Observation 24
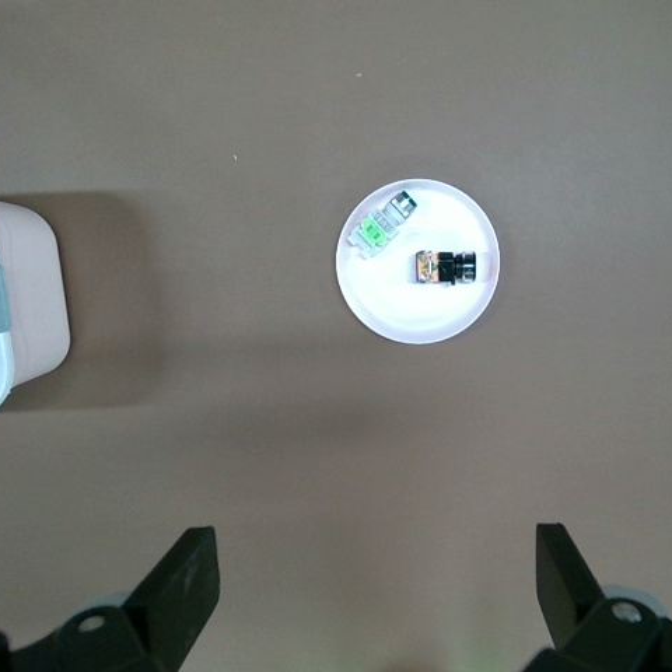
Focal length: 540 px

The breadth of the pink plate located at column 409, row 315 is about 19 cm.
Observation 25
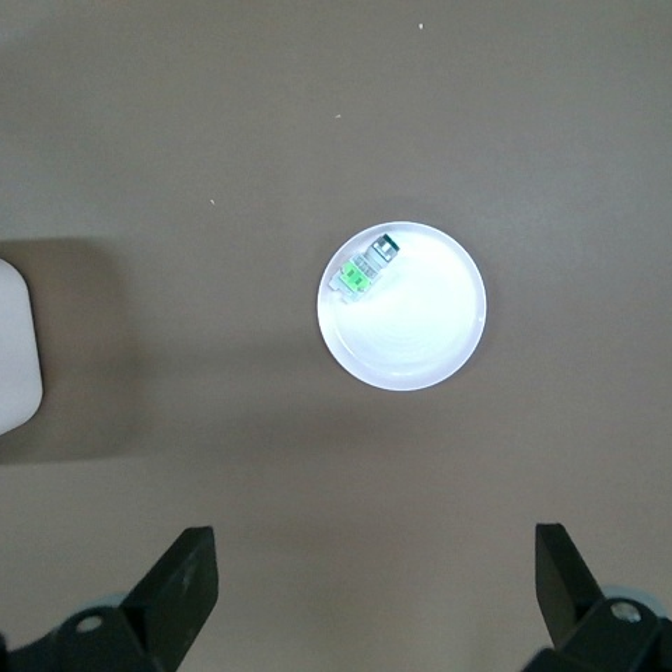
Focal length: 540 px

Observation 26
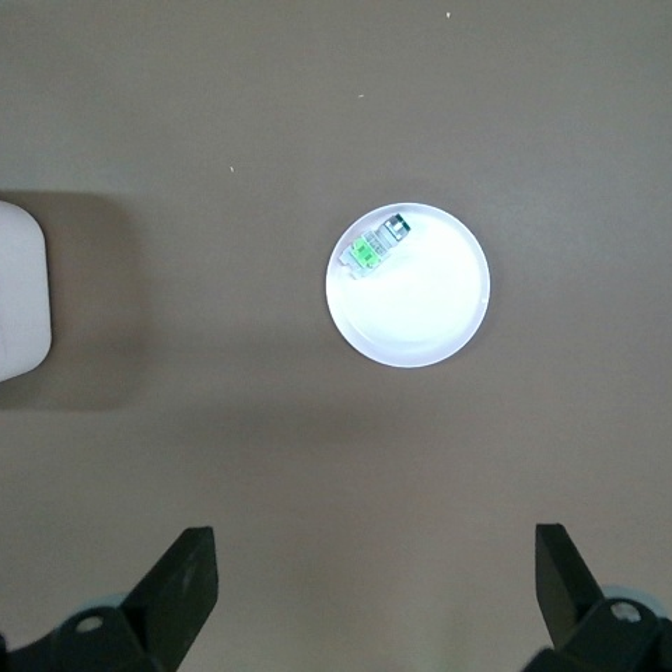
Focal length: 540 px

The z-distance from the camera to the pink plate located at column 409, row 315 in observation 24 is 63 cm.
